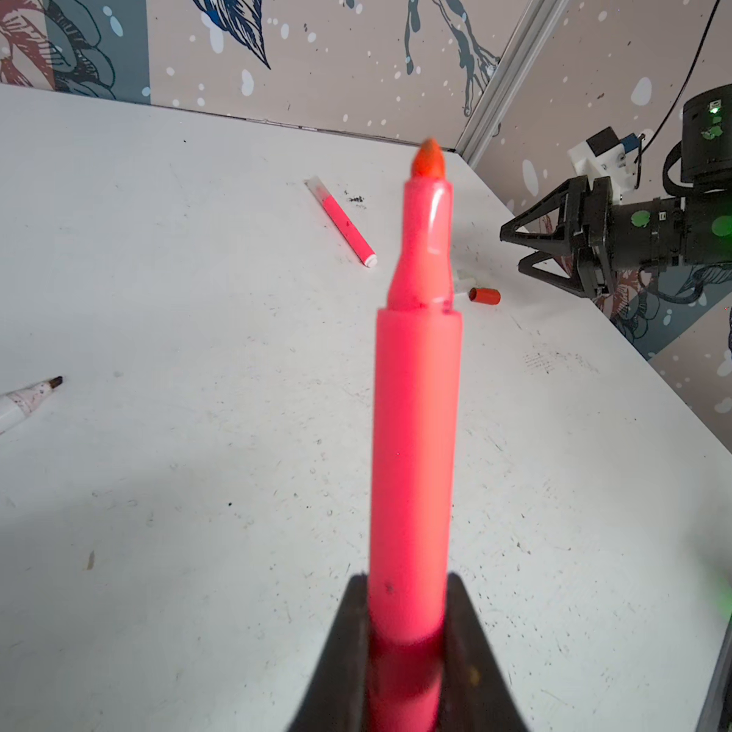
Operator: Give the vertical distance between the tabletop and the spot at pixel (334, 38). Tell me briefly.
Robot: It's 9.5 centimetres up.
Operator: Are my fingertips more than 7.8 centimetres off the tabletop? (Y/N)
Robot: Y.
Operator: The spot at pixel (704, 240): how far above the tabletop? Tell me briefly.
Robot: Its height is 19.5 centimetres.
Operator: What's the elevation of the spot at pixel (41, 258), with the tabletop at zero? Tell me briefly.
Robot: Its height is 0.0 centimetres.
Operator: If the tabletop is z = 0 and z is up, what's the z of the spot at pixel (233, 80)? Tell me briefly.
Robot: Its height is 2.1 centimetres.
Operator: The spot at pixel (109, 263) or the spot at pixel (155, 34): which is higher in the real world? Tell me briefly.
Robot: The spot at pixel (155, 34) is higher.
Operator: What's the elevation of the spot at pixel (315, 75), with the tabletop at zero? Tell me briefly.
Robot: It's 4.9 centimetres up.
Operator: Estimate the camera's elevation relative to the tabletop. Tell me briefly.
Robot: The camera is at 26.0 centimetres.
